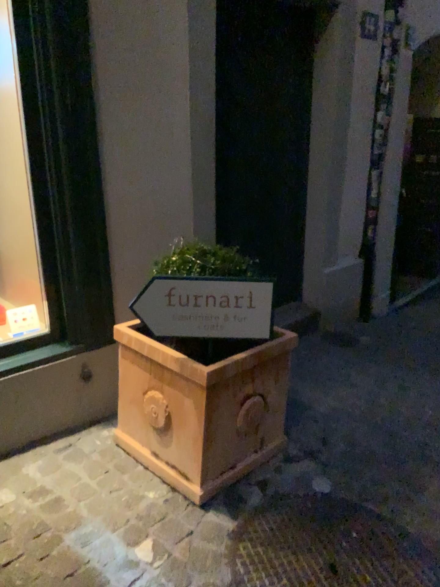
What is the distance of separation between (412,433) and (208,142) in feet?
5.90

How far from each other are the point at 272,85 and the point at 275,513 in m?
2.52

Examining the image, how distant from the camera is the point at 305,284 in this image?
373cm

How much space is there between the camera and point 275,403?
80.7 inches

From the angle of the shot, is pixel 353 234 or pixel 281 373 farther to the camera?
pixel 353 234

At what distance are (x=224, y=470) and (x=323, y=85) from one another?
2.59m

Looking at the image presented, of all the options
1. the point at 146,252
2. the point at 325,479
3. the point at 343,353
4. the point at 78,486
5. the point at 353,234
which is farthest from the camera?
the point at 353,234

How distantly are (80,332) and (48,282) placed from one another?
0.27 m

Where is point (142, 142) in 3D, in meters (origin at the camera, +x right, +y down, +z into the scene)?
(-0.36, -0.68, 2.29)

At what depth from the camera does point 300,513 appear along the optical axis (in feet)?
6.00

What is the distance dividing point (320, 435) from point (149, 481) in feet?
2.81

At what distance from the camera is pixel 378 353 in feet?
11.1

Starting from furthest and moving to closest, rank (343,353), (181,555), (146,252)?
(343,353), (146,252), (181,555)

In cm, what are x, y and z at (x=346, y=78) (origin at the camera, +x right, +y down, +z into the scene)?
(85, -140, 328)

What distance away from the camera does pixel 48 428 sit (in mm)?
2215

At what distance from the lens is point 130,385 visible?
207cm

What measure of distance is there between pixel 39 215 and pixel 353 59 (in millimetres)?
2373

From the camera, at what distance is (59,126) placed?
2.00 m

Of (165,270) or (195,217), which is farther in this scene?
(195,217)

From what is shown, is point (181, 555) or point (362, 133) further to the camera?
point (362, 133)

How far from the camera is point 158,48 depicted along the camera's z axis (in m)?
2.24

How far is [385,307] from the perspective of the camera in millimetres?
4289

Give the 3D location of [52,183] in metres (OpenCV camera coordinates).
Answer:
(-0.70, -0.44, 2.06)
